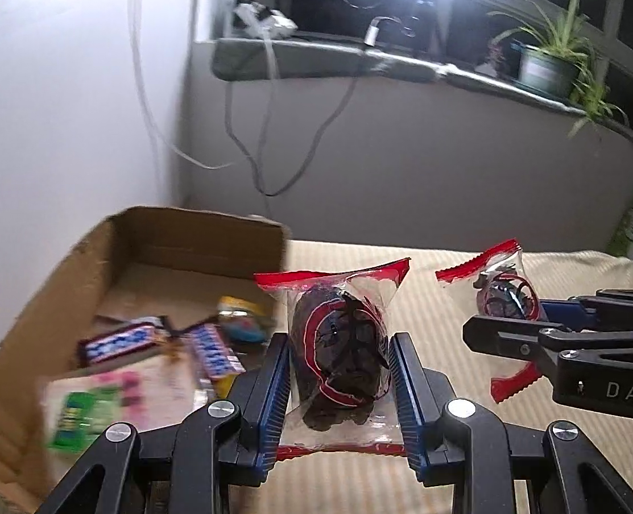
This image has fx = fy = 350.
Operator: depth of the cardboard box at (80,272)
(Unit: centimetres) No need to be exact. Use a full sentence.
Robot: The estimated depth of the cardboard box at (80,272) from the camera is 24 centimetres.
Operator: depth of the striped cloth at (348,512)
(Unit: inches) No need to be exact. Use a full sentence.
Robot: In camera coordinates, the striped cloth at (348,512) has a depth of 6 inches.
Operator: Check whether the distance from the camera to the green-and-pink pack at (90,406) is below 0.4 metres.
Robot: yes
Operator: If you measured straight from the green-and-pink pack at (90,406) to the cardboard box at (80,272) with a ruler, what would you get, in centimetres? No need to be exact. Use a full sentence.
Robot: The distance of the green-and-pink pack at (90,406) from the cardboard box at (80,272) is about 12 centimetres.
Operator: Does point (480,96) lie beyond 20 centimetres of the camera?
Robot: yes
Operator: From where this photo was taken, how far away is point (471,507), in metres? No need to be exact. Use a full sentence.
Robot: The camera sees point (471,507) at a depth of 0.05 metres.
